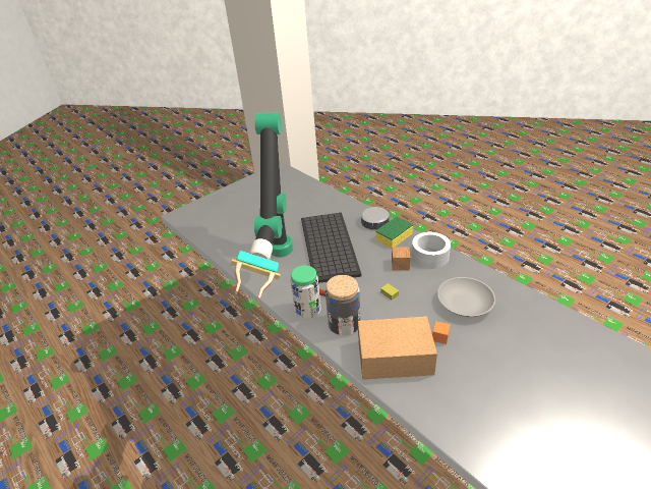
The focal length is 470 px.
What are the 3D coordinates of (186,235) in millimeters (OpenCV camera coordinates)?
(-434, -27, 1474)

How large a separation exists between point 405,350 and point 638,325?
153.4 centimetres

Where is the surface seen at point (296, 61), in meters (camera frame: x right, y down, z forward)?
(-0.133, -0.841, 2.173)

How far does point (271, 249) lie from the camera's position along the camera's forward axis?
3.694 ft

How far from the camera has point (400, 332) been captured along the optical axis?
101.5 cm

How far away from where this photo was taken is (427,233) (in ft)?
4.340

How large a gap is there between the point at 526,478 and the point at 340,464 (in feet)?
2.925

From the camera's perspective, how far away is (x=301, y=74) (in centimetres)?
222.5

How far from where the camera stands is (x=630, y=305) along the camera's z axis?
2.076m

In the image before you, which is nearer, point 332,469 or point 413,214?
point 332,469

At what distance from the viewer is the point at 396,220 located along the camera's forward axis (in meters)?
1.402

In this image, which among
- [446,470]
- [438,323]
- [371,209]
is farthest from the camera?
[446,470]

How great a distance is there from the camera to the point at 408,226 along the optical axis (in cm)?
137.4

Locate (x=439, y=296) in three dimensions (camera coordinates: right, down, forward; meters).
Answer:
(0.281, 0.129, 1.158)

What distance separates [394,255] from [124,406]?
1269 mm

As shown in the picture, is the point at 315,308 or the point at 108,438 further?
the point at 108,438

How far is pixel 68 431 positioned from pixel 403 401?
1424 mm

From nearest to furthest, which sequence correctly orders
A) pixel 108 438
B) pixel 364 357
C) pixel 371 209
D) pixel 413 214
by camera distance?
pixel 364 357 < pixel 371 209 < pixel 108 438 < pixel 413 214

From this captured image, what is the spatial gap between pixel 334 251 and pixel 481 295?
0.414 m

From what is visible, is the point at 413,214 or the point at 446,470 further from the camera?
the point at 413,214

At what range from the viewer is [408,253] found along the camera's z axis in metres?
1.264

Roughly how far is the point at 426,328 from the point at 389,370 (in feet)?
0.399

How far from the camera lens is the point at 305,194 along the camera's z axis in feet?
5.329
